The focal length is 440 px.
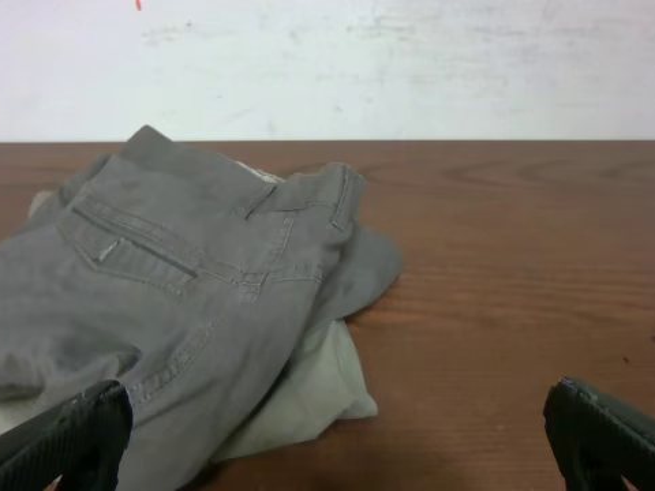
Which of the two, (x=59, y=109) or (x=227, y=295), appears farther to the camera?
(x=59, y=109)

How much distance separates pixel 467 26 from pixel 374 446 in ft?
1.616

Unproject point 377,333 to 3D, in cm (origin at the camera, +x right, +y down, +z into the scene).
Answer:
(3.7, 6.5, 32.4)

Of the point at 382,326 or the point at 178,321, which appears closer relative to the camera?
the point at 178,321

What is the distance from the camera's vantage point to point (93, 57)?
0.544m

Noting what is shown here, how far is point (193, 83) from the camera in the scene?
0.563 meters

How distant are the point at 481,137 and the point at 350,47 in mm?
219

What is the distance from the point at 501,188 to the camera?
50.2cm

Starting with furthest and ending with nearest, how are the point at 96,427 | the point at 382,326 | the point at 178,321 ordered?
the point at 382,326 → the point at 178,321 → the point at 96,427

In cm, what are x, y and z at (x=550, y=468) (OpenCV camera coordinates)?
(12.5, 12.5, 24.3)

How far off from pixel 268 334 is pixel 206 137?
0.441 metres

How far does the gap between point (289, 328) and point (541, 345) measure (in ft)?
0.631

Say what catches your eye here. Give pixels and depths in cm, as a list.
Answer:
- wall (448, 68): 55.8 cm

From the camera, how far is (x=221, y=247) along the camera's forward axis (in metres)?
0.285

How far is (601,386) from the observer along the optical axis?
286mm

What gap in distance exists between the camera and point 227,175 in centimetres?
33.9

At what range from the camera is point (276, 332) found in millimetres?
232

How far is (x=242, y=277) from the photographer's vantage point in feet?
0.868
